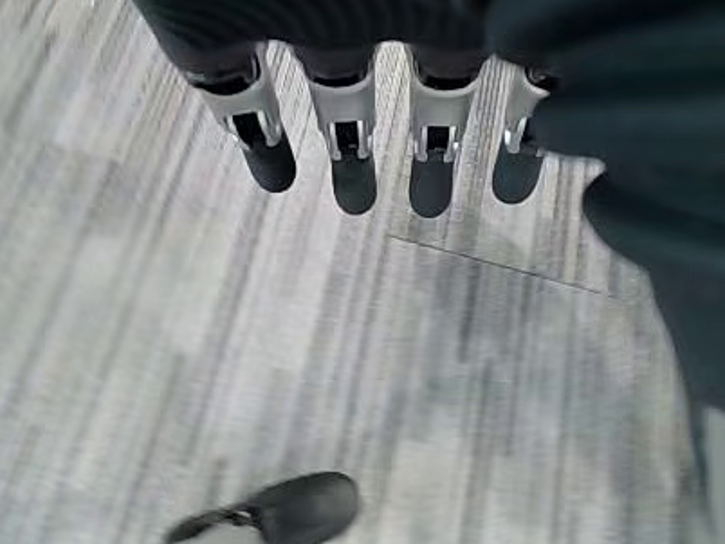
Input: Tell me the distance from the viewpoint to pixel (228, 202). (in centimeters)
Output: approx. 59.6 cm
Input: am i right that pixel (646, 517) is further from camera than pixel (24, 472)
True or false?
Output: true
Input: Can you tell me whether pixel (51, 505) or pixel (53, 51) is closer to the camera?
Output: pixel (51, 505)
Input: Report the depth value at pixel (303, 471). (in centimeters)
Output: approx. 53.7 cm
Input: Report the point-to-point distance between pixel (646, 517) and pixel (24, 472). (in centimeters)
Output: approx. 59.8 cm
